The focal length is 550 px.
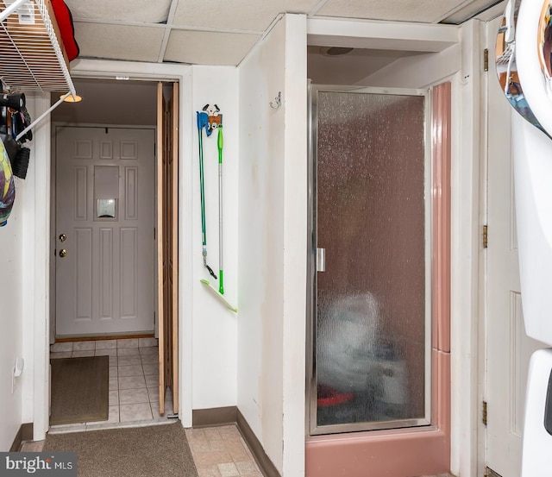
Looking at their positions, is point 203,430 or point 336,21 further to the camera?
point 203,430

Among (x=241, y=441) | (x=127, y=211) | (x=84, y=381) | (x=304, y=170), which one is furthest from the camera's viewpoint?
(x=127, y=211)

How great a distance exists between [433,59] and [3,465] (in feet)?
8.68

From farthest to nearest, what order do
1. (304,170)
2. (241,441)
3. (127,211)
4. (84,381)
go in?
1. (127,211)
2. (84,381)
3. (241,441)
4. (304,170)

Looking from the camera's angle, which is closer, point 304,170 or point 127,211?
point 304,170

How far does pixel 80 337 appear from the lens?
5.38 metres

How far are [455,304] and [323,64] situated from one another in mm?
1669

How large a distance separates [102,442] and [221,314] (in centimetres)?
98

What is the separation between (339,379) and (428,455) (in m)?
0.56

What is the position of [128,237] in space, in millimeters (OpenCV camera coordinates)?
(-1504, -9, 5547)

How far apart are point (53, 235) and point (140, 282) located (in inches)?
37.2

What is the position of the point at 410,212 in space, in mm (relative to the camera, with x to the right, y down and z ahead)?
(661, -127, 2670)

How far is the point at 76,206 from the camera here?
17.8 feet

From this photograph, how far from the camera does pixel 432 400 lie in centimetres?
267

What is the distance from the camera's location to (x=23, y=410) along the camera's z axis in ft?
10.1

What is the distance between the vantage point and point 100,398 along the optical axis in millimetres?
3840

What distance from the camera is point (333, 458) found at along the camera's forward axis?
2.49 m

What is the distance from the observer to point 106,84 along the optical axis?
12.3 feet

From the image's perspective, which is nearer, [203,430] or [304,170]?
[304,170]

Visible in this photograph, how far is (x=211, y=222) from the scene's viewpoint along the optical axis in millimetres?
3297

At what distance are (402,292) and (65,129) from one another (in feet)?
13.2

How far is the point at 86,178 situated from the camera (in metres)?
5.42

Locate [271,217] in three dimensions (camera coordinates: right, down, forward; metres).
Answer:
(-0.02, -0.10, 2.62)
